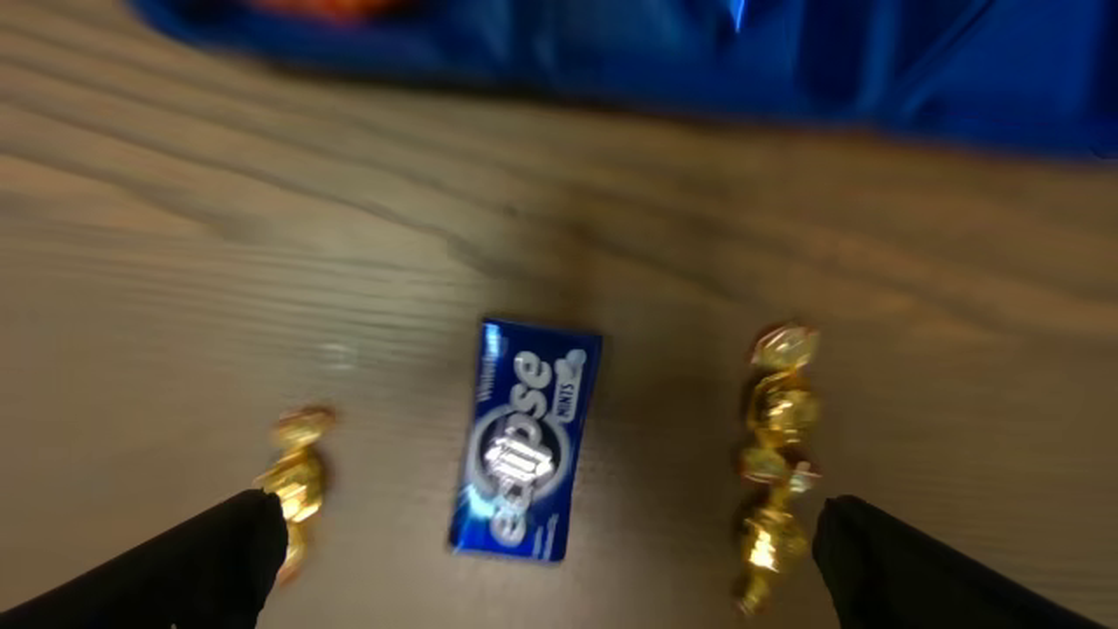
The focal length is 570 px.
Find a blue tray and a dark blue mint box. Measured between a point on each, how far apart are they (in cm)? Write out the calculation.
Blue tray: pixel (1022, 77), depth: about 18.5 cm
Dark blue mint box: pixel (537, 360), depth: about 17.5 cm
Offset in the image plane: about 18.2 cm
Depth offset = 18.5 - 17.5 = 1.0 cm
Straight-line distance = sqrt(offset in the image plane^2 + depth offset^2) = sqrt(18.2^2 + 1.0^2) = 18.2 cm
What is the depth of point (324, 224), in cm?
19.6
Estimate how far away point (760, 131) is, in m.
0.199
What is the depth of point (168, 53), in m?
0.190
